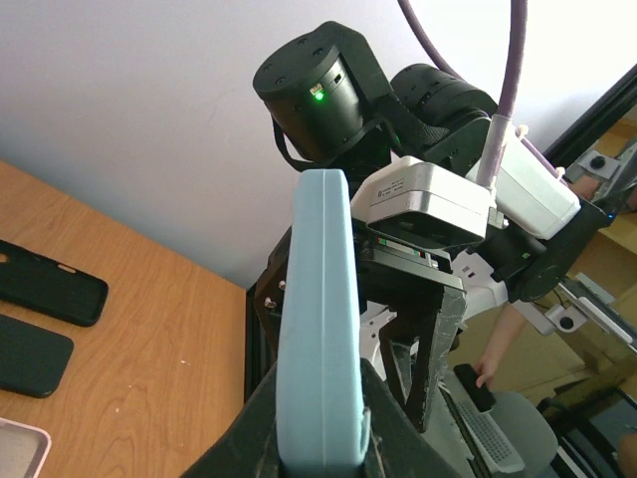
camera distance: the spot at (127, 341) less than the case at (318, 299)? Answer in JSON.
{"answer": false}

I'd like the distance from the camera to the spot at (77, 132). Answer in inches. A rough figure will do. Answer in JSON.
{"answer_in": 24}

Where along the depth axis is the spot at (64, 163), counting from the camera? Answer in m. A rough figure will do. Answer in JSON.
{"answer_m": 0.62}

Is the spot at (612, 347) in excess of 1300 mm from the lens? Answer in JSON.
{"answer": true}

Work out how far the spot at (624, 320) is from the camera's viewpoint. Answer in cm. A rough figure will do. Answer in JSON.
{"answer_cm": 54}

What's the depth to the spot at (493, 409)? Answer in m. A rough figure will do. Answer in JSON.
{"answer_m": 1.41}

